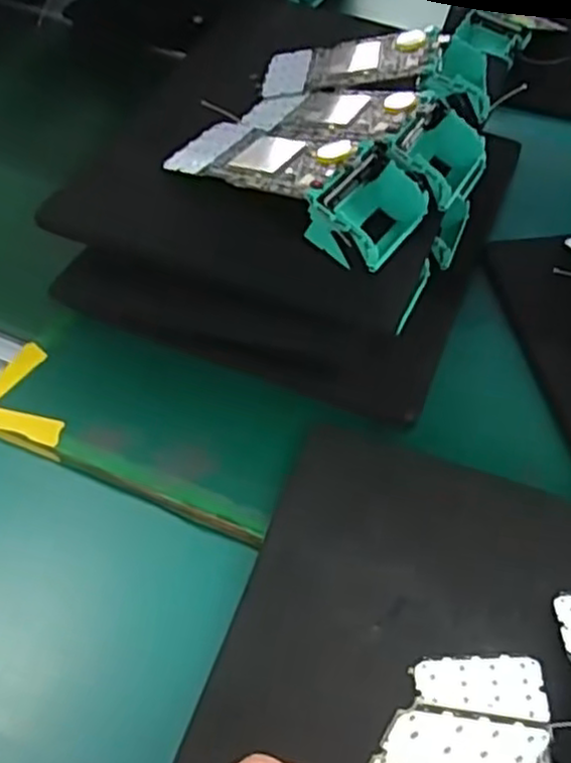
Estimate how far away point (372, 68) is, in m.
0.542
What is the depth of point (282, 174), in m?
0.454
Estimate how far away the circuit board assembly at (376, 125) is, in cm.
51.6
